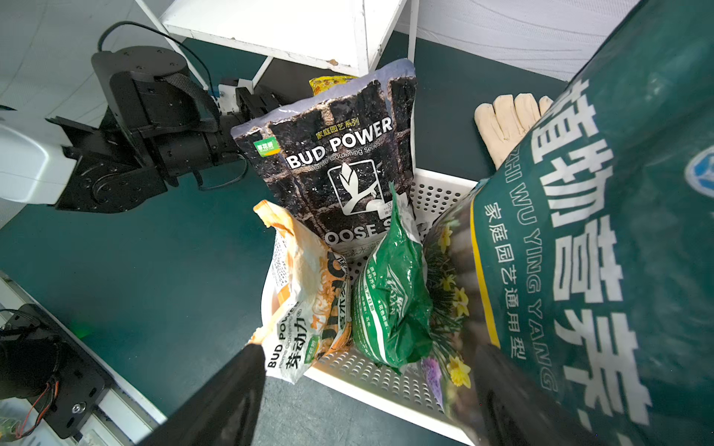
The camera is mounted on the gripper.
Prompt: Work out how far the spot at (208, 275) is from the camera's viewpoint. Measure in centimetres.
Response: The depth is 38.6 centimetres.

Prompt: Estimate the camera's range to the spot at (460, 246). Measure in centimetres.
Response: Looks like 20.3 centimetres.

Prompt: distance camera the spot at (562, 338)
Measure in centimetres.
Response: The camera is 11.4 centimetres from the spot at (562, 338).

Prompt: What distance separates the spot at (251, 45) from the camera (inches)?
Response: Depth: 12.3 inches.

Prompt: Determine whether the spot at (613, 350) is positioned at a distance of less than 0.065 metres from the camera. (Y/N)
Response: N

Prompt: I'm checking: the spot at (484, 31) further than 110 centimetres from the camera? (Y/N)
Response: N

